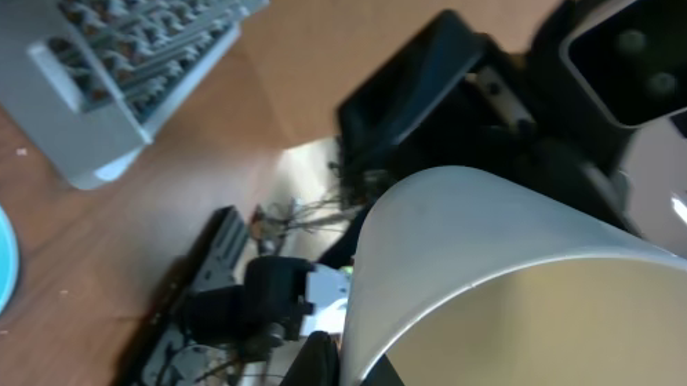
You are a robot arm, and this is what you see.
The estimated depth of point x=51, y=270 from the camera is 38.1 cm.
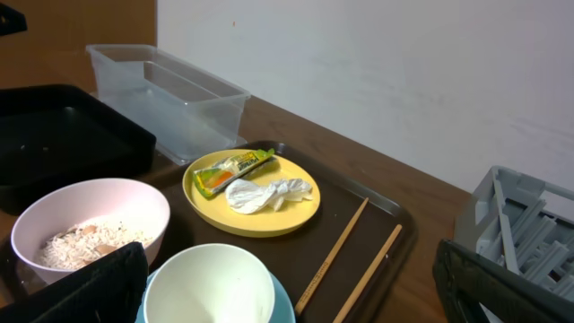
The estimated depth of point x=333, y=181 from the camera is 47.7 cm.
